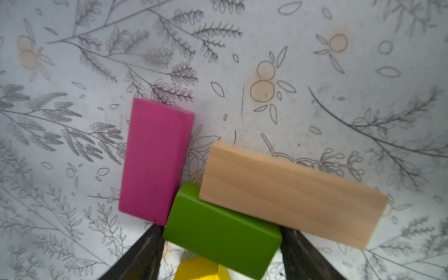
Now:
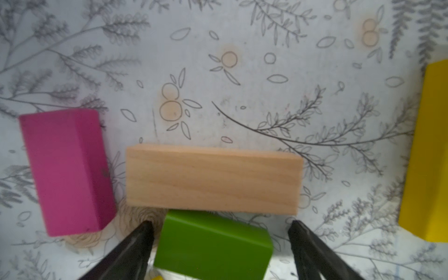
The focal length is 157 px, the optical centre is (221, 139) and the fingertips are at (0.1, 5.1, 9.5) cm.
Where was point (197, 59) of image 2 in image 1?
[302, 38]
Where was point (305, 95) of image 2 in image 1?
[417, 94]
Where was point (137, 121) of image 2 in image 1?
[225, 97]
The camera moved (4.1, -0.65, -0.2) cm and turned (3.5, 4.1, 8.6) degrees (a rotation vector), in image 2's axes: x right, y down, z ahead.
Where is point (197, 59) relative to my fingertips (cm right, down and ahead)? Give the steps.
In image 1: (302, 38)
Lens distortion: small
With the camera's turn undone = (302, 38) rotated by (-3.5, -4.1, -8.6) degrees = (272, 44)
Parallax in x = 272 − 197 = 75 px
Pixels from centre = 272 − 221 = 51 px
Depth = (focal length × move right − pixels from centre × move ahead) ÷ parallax = (157 × 4.1 − 51 × (-0.2)) ÷ 75 = (643.7 − (-10.2)) ÷ 75 = 653.9 ÷ 75 = 8.7 cm
Right of the camera ≈ -1.4 cm
Down from the camera ≈ -4.2 cm
From the fingertips = (right, down, depth) − fingertips = (-1.4, -4.2, 8.7) − (0.1, 5.1, 9.5) = (-1.5, -9.3, -0.8) cm
Between the fingers? no
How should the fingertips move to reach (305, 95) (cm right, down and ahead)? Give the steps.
In image 1: (417, 94)
Lens distortion: small
With the camera's turn undone = (417, 94) rotated by (-3.5, -4.1, -8.6) degrees = (380, 82)
Parallax in x = 380 − 305 = 75 px
Pixels from centre = 380 − 221 = 159 px
Depth = (focal length × move right − pixels from centre × move ahead) ÷ parallax = (157 × 4.1 − 159 × (-0.2)) ÷ 75 = (643.7 − (-31.8)) ÷ 75 = 675.5 ÷ 75 = 9.0 cm
Right of the camera = (x − centre x) × depth ÷ focal length = (305 − 221) × 9.0 ÷ 157 = 4.8 cm
Down from the camera = (y − centre y) × depth ÷ focal length = (95 − 139) × 9.0 ÷ 157 = -2.5 cm
From the fingertips = (right, down, depth) − fingertips = (4.8, -2.5, 9.0) − (0.1, 5.1, 9.5) = (4.7, -7.6, -0.5) cm
Between the fingers? no
